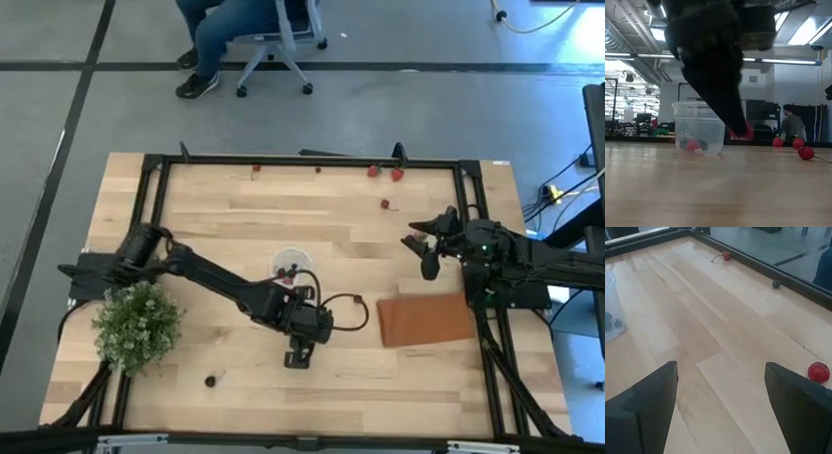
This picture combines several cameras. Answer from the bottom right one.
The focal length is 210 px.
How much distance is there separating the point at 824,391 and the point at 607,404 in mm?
73

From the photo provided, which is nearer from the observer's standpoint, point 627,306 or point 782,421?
point 782,421

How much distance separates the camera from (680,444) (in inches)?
7.75

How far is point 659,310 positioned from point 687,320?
6.9 centimetres

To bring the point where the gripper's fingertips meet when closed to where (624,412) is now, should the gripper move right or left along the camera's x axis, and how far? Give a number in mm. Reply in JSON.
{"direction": "left", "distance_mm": 29}

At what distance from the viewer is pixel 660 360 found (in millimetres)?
278

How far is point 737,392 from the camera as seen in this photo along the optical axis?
236mm

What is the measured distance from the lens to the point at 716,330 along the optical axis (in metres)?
0.318

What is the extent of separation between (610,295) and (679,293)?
153 mm

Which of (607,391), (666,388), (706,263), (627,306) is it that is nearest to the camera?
(666,388)

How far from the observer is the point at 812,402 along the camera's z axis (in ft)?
0.231

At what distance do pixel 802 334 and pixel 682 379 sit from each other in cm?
18.2

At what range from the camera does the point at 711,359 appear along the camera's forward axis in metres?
0.274

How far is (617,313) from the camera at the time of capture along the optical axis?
0.311m

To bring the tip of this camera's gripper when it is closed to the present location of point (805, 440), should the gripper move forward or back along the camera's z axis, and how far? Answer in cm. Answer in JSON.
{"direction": "back", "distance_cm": 3.5}

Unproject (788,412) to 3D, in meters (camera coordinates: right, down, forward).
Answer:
(0.028, 0.029, 0.085)

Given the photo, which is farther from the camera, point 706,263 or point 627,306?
point 706,263

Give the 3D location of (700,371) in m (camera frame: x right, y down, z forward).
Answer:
(-0.024, 0.040, 0.260)

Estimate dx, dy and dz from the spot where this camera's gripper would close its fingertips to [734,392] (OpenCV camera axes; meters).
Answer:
(0.015, 0.042, 0.126)

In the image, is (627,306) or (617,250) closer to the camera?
(627,306)

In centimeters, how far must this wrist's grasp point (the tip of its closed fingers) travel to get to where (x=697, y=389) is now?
13.9

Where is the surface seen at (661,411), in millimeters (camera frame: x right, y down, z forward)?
(-21, 26, 74)

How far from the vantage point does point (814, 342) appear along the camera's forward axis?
0.289 m

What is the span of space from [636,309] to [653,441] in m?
0.353

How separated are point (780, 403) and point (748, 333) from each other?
0.725 feet

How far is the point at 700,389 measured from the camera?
239 mm

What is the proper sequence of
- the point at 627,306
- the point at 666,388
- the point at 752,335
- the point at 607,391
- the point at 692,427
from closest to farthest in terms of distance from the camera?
1. the point at 666,388
2. the point at 692,427
3. the point at 607,391
4. the point at 752,335
5. the point at 627,306
